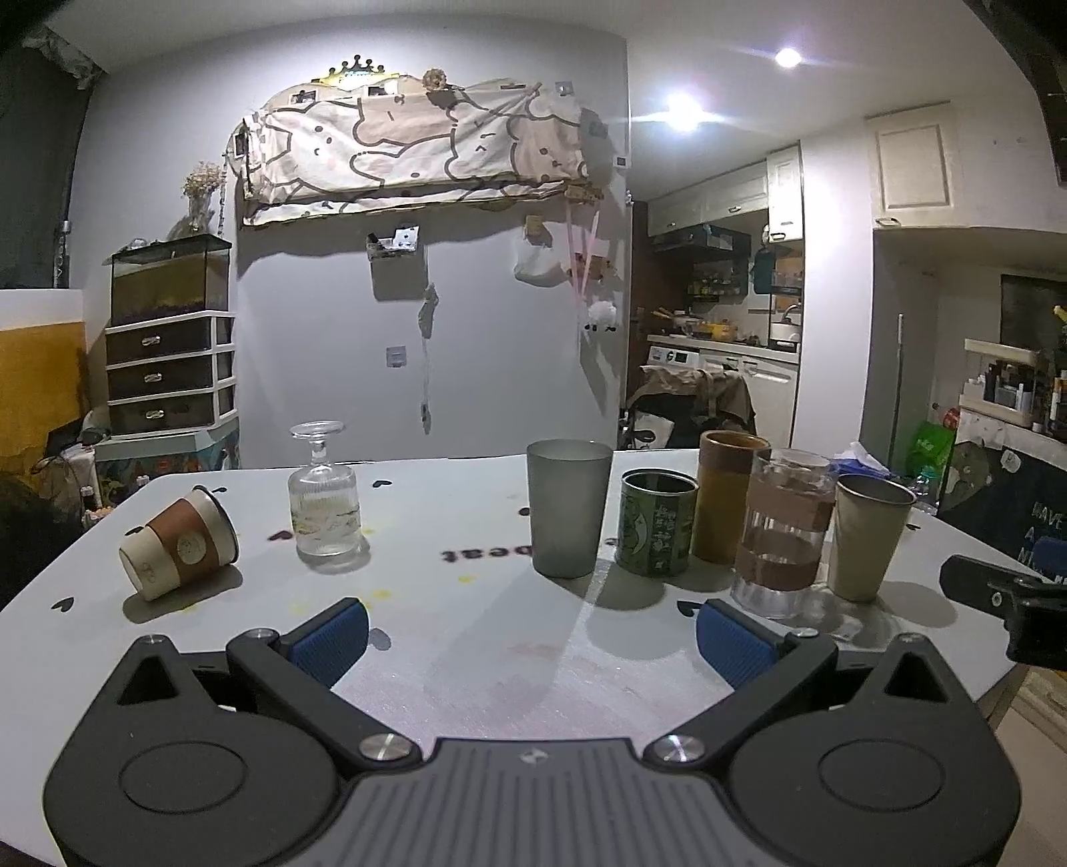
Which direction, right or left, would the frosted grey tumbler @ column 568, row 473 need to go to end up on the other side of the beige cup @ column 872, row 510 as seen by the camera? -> Right
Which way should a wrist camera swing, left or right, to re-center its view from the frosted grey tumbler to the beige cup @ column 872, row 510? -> Right
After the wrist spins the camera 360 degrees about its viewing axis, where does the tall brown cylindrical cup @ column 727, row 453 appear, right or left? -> Right
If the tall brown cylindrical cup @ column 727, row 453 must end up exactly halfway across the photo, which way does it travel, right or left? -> Left
